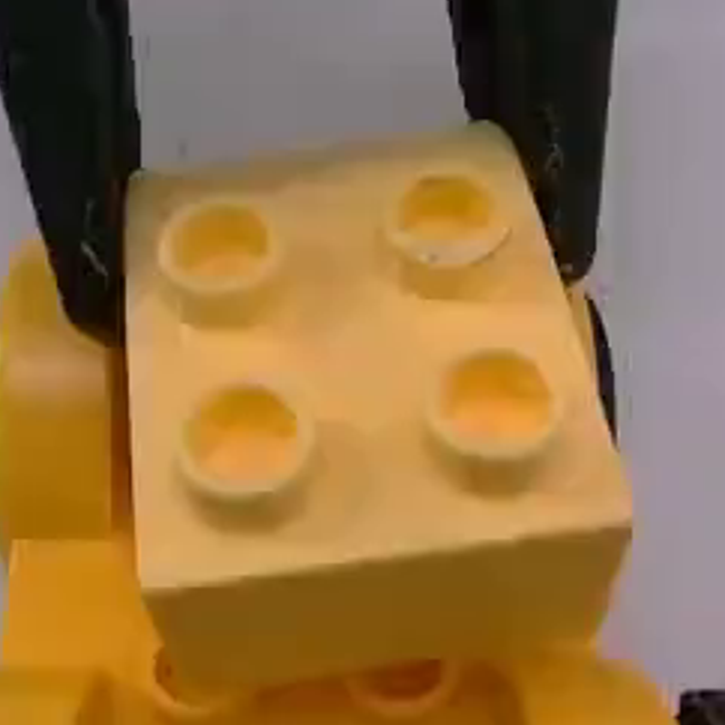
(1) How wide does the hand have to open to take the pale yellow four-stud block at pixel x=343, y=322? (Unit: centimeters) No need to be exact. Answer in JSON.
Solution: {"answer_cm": 3}
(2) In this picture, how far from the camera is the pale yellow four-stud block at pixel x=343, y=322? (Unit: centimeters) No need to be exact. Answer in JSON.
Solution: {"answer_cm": 9}
